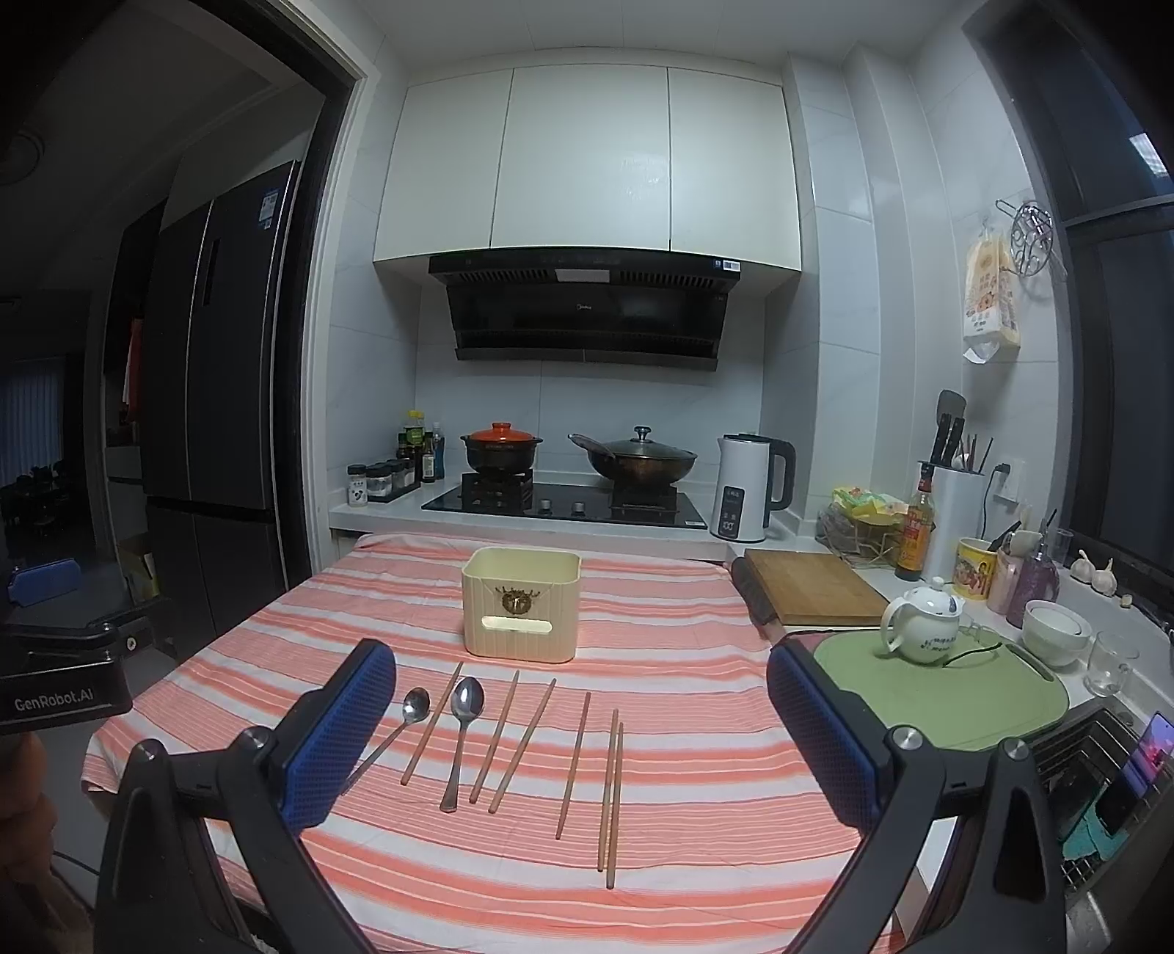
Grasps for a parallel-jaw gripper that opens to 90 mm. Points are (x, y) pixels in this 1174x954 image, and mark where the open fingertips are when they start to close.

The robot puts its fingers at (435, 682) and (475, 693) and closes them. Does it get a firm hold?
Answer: No

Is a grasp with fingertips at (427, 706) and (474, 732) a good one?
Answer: No

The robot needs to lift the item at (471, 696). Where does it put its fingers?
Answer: [[447, 699], [487, 699]]

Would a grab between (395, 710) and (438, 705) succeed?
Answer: Yes

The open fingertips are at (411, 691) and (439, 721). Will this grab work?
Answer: Yes

